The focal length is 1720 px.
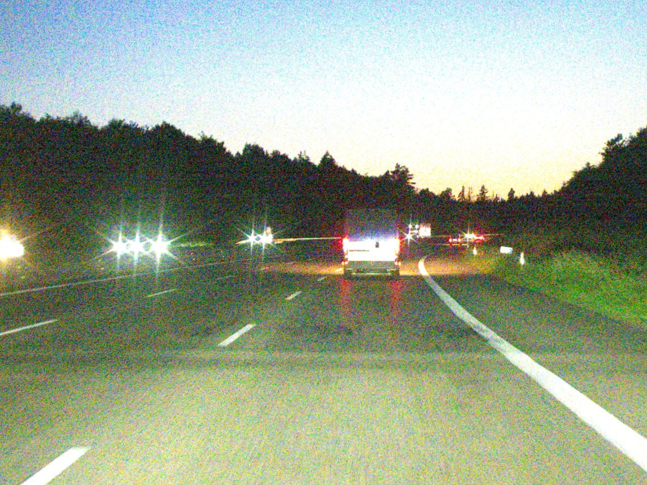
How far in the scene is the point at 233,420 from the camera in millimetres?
13490

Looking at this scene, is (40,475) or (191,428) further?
(191,428)

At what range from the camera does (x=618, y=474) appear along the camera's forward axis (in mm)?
10626

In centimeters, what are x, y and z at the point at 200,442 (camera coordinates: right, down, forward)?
(-87, 141, 1216)

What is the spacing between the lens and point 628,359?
20013 millimetres

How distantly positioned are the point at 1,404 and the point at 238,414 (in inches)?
84.1

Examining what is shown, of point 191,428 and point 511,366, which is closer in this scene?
point 191,428

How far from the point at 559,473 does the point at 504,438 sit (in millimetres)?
1774

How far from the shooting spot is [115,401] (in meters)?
14.9

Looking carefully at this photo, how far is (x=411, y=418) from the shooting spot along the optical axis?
13.7 m

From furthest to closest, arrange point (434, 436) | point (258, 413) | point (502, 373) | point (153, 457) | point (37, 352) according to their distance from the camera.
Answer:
1. point (37, 352)
2. point (502, 373)
3. point (258, 413)
4. point (434, 436)
5. point (153, 457)

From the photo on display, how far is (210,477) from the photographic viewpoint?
10537mm

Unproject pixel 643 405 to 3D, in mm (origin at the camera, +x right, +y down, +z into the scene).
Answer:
(2746, 1390, 14657)

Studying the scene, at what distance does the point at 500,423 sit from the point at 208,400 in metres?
2.82

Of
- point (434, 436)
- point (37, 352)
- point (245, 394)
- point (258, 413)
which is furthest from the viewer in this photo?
point (37, 352)

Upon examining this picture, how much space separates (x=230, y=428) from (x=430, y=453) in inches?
77.9

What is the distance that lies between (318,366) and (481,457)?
23.8 feet

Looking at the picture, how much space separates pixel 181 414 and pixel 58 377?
12.1 feet

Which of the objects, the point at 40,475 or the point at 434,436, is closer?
the point at 40,475

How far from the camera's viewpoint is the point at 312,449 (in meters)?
11.8

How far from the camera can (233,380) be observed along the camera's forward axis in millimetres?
16909

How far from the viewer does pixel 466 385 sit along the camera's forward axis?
54.4ft

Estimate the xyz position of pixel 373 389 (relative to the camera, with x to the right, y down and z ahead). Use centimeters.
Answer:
(47, 138, 1620)
